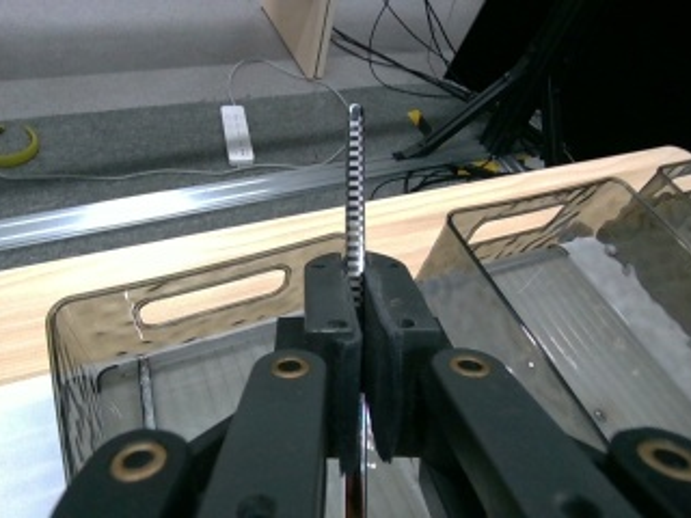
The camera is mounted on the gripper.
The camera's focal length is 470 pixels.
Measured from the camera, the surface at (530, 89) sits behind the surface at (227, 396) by 1.1 m.
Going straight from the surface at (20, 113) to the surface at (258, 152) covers 0.7 m.
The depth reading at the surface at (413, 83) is 1.8 m.
